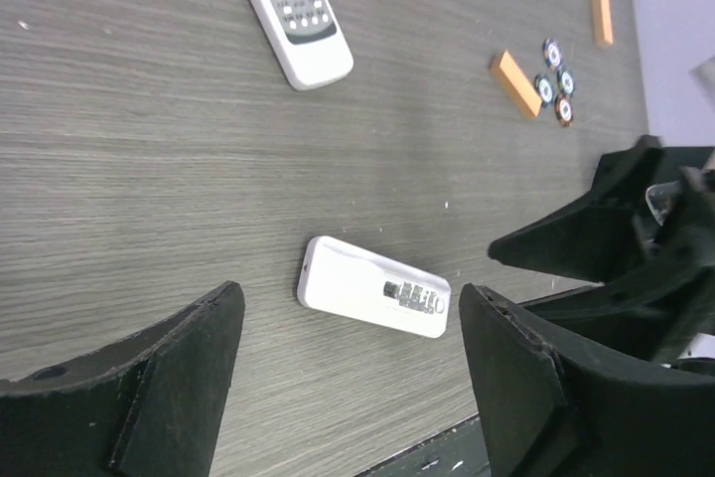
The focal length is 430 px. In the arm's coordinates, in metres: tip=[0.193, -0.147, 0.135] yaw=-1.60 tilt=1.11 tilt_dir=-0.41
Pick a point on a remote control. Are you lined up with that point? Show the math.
Remote control: at (300, 25)
Spot straight below the gripper: (223, 290)
Gap right in the picture ≈ 0.039 m
Gap up in the picture ≈ 0.176 m
Picture right, in the arm's axes = (cos(yaw), sin(yaw)) = (cos(-1.60), sin(-1.60)) = (-0.029, -1.000)
Picture up, in the arm's axes = (-sin(yaw), cos(yaw)) = (1.000, -0.029)
Move = gap right · picture right + gap up · picture up = 0.039 · (-0.029, -1.000) + 0.176 · (1.000, -0.029) = (0.175, -0.044) m
Goal = tip + move = (0.193, -0.147) + (0.175, -0.044) = (0.368, -0.191) m
Distance to move = √(0.175² + (-0.044)²) = 0.180 m
Lined up (within 0.02 m)? 0.180 ≥ 0.02, so no
